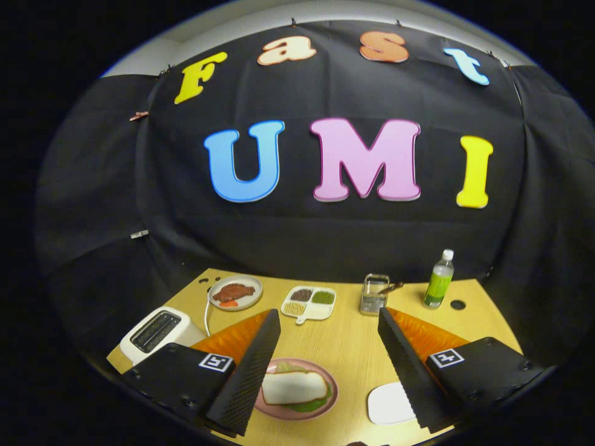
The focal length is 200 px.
The green bottle at column 439, row 280 sits 422 millimetres from the camera.
The z-distance from the camera to the yellow wooden table at column 349, row 347 is 394 millimetres.
From where the picture was taken, the point at column 267, row 98 is about 611 millimetres away.
From the lens, the point at column 249, row 352 is about 86 millimetres away.
Of the point at column 496, row 275 and the point at column 446, row 306, the one farther from the camera is the point at column 496, row 275.
The camera's distance to the point at column 274, row 288 comes out to 712 millimetres.
Between the point at column 294, row 342 and the point at column 343, row 246, the greater distance from the camera belongs to the point at column 343, row 246.
